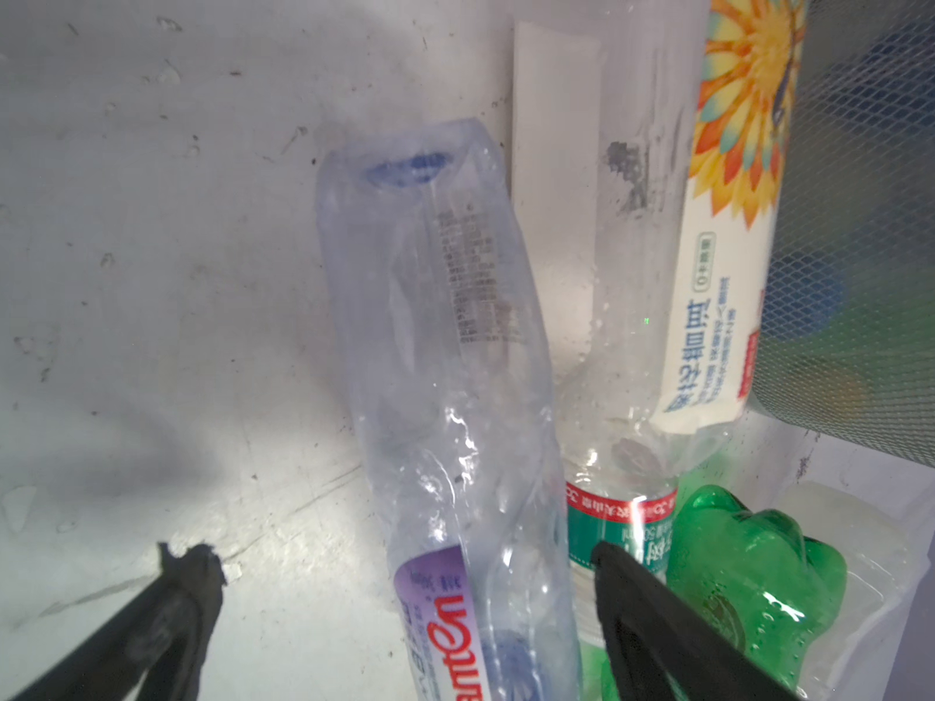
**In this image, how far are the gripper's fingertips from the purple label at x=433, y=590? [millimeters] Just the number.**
11

